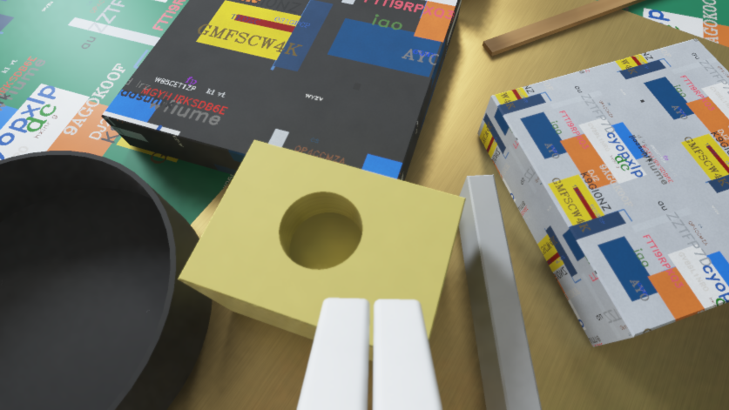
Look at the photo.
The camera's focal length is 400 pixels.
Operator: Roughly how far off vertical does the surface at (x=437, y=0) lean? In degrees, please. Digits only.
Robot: 90
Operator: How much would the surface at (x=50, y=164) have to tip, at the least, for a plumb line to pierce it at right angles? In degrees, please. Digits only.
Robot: 90
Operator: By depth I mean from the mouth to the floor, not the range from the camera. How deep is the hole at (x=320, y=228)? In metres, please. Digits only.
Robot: 0.019
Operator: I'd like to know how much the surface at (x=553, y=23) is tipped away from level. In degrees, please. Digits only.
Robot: 1
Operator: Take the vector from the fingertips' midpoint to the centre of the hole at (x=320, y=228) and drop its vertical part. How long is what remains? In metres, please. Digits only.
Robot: 0.043
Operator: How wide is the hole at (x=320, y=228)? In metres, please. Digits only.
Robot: 0.031
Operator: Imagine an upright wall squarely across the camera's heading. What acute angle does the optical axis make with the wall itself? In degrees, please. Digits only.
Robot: 26
